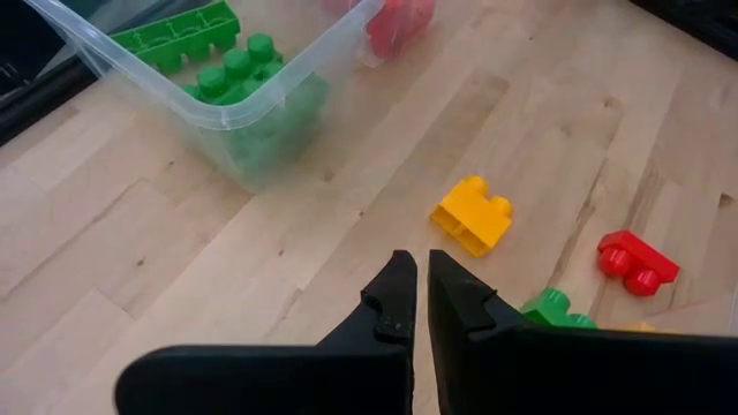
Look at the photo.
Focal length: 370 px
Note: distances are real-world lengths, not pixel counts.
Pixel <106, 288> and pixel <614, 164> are 53.8 centimeters apart.
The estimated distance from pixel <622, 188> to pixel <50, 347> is 57.0 centimeters.
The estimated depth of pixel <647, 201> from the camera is 42.7 centimeters.
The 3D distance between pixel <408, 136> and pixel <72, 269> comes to 33.3 centimeters.
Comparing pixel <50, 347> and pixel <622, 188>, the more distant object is pixel <622, 188>.
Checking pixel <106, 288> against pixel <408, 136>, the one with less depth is pixel <106, 288>.
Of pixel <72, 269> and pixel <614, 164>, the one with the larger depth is pixel <614, 164>.
